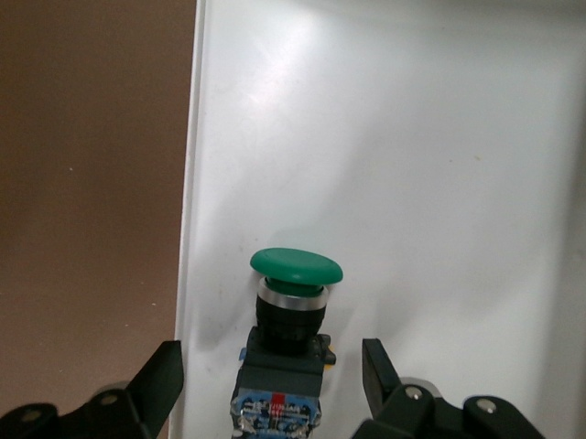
Q1. What depth does the camera see the green-capped button at x=299, y=273 at?
A: 0.05 metres B: 0.03 metres C: 0.14 metres D: 0.08 metres
A1. C

Q2. Estimate the actual length of the green-capped button at x=299, y=273.
A: 0.07 metres B: 0.04 metres C: 0.15 metres
A2. B

